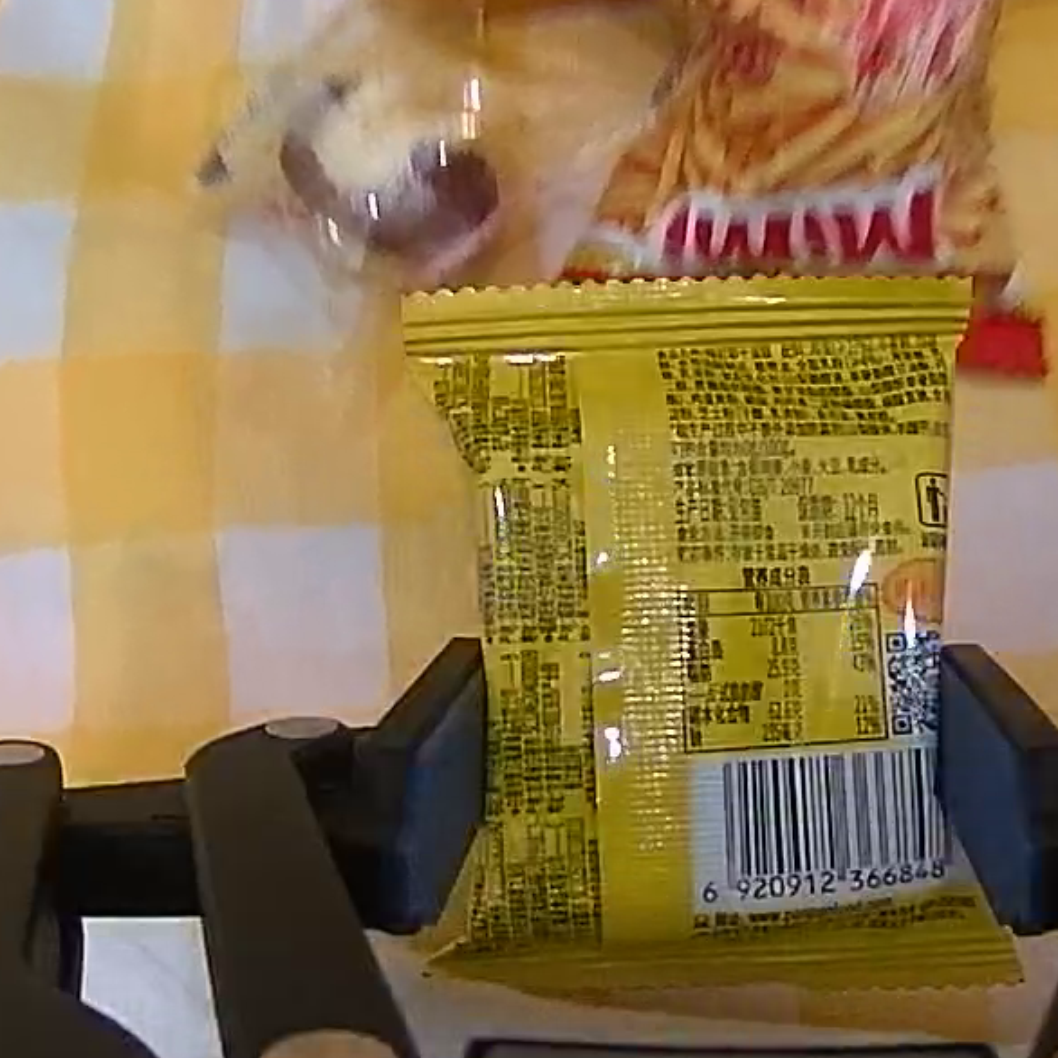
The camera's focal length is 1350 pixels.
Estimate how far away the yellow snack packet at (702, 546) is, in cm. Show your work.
Physical size ≈ 7.9 cm
Edges: (686, 278), (730, 979)
Size in pixels = √((730 - 686)² + (979 - 278)²) = 702 px
Depth = focal length · physical size / size in pixels = 1350 · 7.9 / 702 = 15.2 cm
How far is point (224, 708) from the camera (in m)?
0.196
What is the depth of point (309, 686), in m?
0.197
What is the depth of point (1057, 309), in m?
0.231
